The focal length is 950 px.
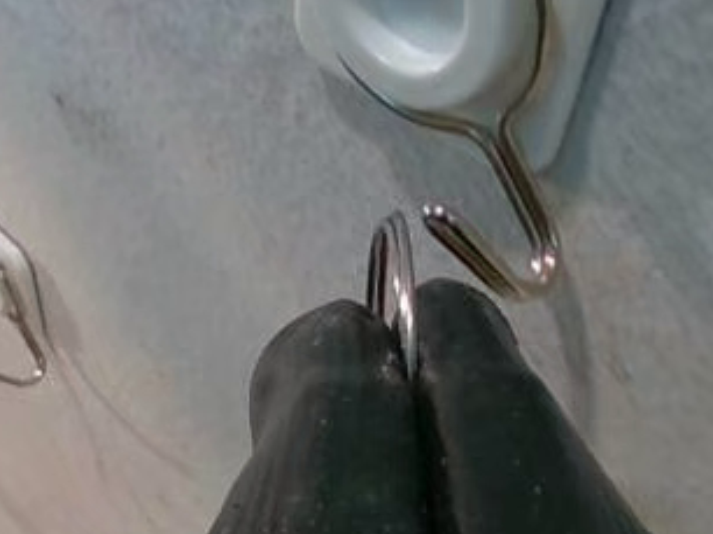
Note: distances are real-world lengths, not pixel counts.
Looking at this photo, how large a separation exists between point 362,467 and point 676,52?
64 millimetres

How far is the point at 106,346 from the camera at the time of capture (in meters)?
0.28

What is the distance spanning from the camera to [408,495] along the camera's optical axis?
0.07m

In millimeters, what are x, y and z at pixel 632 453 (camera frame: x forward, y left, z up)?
(143, -42, -29)

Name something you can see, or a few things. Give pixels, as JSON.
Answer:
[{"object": "key ring", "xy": [392, 264]}]

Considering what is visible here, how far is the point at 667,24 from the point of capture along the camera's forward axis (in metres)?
0.10

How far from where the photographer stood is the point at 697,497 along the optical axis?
138mm

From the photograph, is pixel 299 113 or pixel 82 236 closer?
pixel 299 113

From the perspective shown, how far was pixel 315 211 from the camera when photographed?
167 mm

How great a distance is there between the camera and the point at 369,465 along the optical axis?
67mm

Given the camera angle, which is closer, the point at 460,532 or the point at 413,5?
the point at 460,532

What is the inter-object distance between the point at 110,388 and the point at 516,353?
22.7 cm

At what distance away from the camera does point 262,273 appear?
0.19 m

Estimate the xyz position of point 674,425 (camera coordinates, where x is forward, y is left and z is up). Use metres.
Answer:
(0.134, -0.046, -0.023)

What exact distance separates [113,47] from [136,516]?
0.723 feet

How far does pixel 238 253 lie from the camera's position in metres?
0.19
